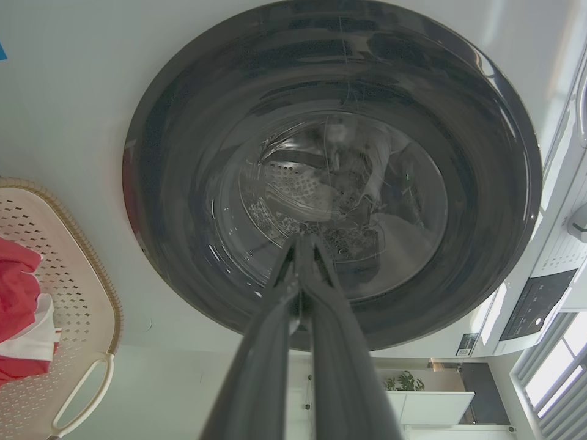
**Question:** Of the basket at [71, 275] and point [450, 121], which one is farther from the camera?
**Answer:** The basket at [71, 275] lies farther out.

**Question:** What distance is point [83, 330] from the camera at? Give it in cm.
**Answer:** About 45.2 cm from the camera.

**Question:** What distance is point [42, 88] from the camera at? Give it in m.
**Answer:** I'd estimate 0.338 m.

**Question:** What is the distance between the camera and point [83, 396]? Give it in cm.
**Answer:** It's about 39.4 cm away.

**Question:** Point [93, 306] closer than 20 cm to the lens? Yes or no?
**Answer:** No

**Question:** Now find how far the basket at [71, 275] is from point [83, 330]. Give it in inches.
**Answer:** Somewhere around 3.8 in.

